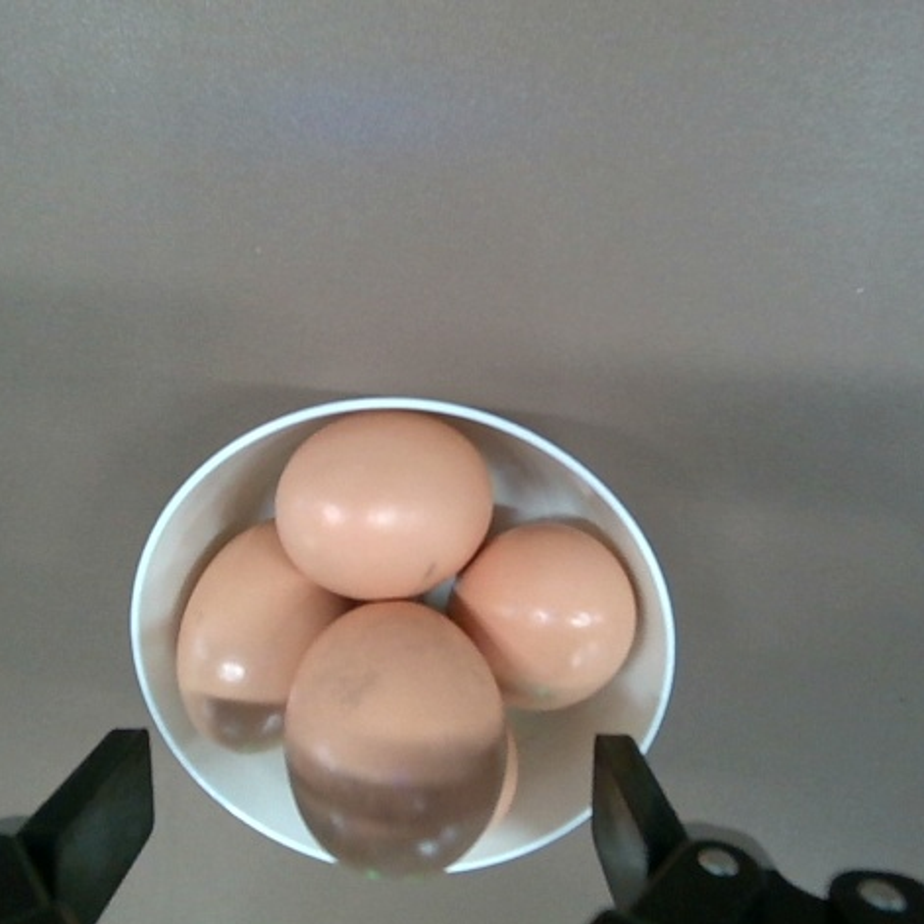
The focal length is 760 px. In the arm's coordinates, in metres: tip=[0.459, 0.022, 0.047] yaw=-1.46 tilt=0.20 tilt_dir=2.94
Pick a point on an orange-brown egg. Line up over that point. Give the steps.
Orange-brown egg: pixel (395, 720)
Where the gripper would land: (378, 750)
Offset right in the picture ≈ 0.005 m
Offset up in the picture ≈ 0.022 m
Picture right, in the arm's axes = (cos(yaw), sin(yaw)) = (cos(-1.46), sin(-1.46)) = (0.111, -0.994)
Picture up, in the arm's axes = (-sin(yaw), cos(yaw)) = (0.994, 0.111)
Move = offset right × picture right + offset up × picture up = 0.005 × (0.111, -0.994) + 0.022 × (0.994, 0.111) = (0.022, -0.003) m
New position = tip + move = (0.459, 0.022) + (0.022, -0.003) = (0.481, 0.019) m
Distance to move = √(0.022² + (-0.003)²) = 0.022 m
Lined up already (within 0.02 m)? 0.022 ≥ 0.02, so no
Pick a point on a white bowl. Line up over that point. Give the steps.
White bowl: pixel (544, 481)
Where the gripper would land: (378, 750)
Offset right in the picture ≈ 0.037 m
Offset up in the picture ≈ 0.051 m
Picture right, in the arm's axes = (cos(yaw), sin(yaw)) = (cos(-1.46), sin(-1.46)) = (0.111, -0.994)
Picture up, in the arm's axes = (-sin(yaw), cos(yaw)) = (0.994, 0.111)
Move = offset right × picture right + offset up × picture up = 0.037 × (0.111, -0.994) + 0.051 × (0.994, 0.111) = (0.055, -0.031) m
New position = tip + move = (0.459, 0.022) + (0.055, -0.031) = (0.514, -0.009) m
Distance to move = √(0.055² + (-0.031)²) = 0.063 m
Lined up already (within 0.02 m)? 0.063 ≥ 0.02, so no
